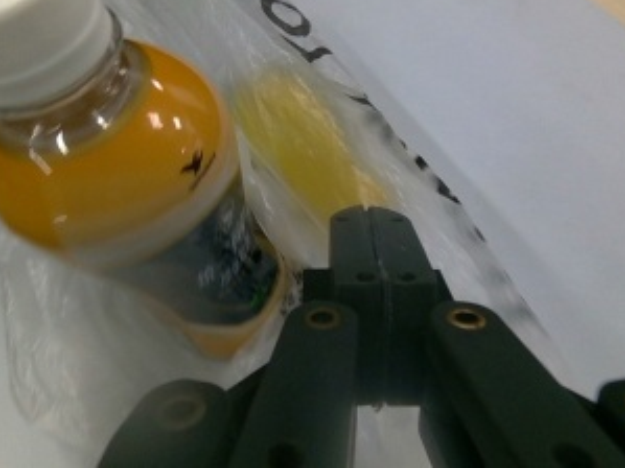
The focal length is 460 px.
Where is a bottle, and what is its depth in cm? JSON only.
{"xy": [109, 149], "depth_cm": 8.7}
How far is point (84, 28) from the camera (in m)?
0.07
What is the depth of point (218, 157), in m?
0.10
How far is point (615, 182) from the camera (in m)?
0.23
